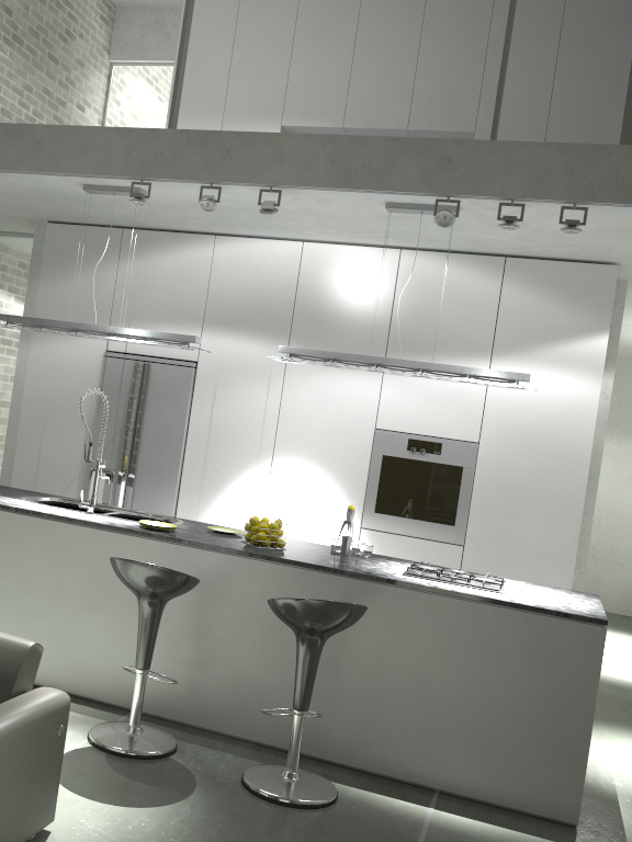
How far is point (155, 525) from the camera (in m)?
5.455
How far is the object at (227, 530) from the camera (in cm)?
575.2
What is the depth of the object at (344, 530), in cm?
549.7
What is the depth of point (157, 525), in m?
5.455
